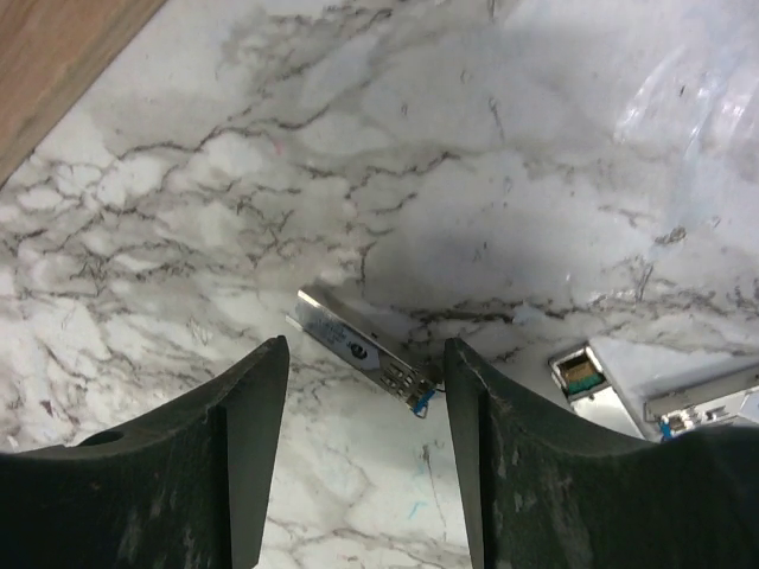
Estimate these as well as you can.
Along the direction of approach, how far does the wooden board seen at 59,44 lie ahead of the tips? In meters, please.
~0.072 meters
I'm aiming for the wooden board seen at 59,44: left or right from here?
left
